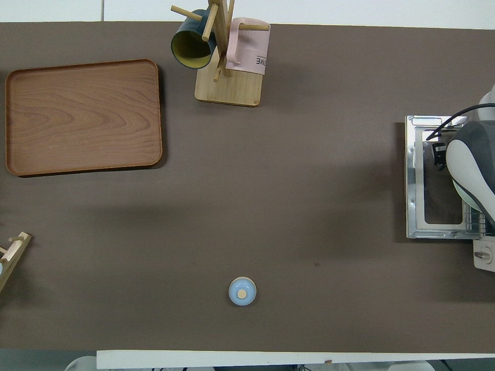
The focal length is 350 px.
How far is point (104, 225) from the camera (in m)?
0.84
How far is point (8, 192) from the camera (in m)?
0.85
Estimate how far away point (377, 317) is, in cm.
82.5
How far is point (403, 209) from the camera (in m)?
0.84
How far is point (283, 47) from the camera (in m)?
0.88
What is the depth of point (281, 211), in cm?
84.3
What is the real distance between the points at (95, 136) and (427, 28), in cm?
86.4
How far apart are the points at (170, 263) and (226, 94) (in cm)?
42.7
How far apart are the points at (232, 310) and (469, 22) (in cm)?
92.3
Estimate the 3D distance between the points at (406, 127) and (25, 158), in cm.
91.5
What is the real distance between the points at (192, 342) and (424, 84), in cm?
84.0
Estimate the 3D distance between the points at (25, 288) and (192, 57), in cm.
65.3
